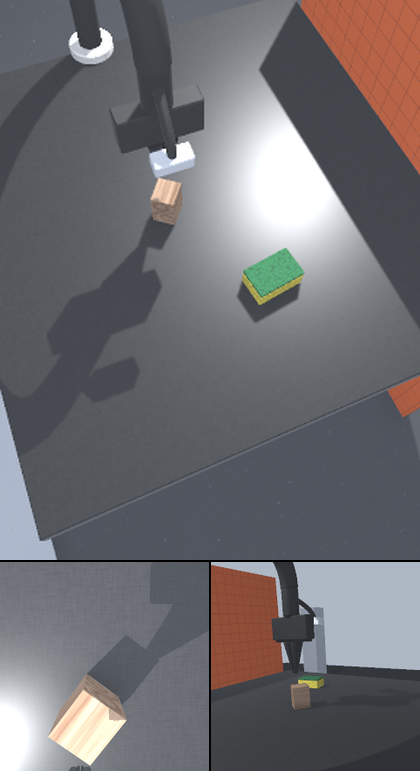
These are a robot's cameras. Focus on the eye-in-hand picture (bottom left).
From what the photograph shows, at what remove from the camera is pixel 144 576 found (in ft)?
0.723

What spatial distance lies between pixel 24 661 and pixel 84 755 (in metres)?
0.112

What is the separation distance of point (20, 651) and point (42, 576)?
0.076 meters

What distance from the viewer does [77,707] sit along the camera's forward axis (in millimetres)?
172

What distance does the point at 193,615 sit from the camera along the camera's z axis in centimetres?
22.8

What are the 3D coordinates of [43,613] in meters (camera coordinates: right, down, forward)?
(-0.060, -0.052, 0.222)

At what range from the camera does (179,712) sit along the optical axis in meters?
0.243

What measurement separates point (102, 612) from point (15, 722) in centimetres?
14.6

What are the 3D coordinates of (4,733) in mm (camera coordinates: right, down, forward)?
(-107, 72, 240)

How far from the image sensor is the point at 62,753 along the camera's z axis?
0.245 meters

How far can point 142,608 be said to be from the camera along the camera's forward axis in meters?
0.225

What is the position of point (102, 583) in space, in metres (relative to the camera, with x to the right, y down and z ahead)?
(-0.002, -0.080, 0.220)

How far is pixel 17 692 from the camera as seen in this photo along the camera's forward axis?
0.765ft

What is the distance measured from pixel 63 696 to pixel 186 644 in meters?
0.135

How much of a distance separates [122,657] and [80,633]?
0.159ft

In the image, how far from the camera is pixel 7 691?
232 millimetres

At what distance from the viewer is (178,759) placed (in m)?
0.252
